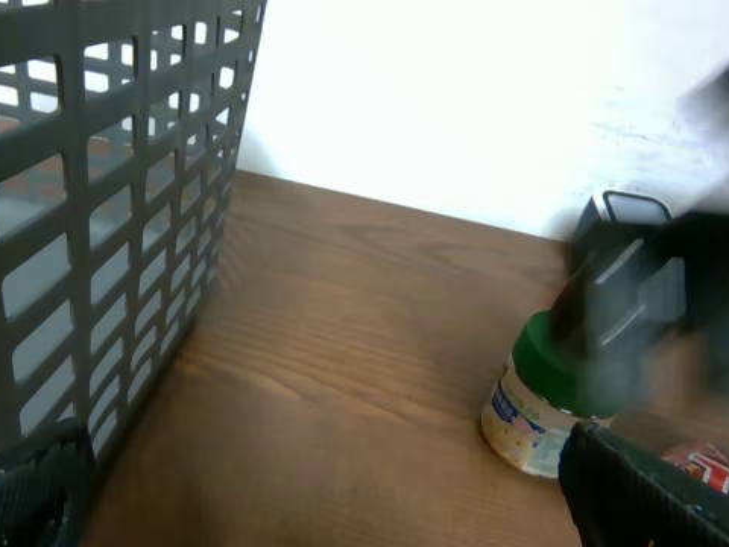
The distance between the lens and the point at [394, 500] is 27.5 centimetres.
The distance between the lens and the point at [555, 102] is 55.3 centimetres.
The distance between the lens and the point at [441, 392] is 35.5 centimetres.
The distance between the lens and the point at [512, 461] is 31.0 centimetres.
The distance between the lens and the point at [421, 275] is 48.9 centimetres.
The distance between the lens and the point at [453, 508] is 27.9 centimetres.
